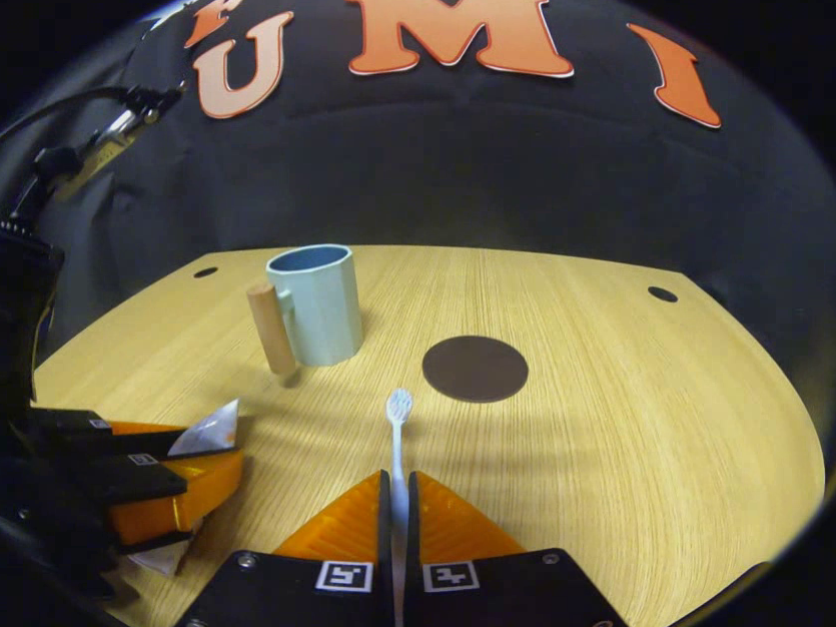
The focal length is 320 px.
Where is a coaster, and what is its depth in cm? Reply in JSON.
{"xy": [476, 369], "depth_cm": 26.8}
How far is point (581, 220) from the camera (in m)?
0.437
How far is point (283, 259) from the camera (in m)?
0.274
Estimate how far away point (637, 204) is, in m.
0.370
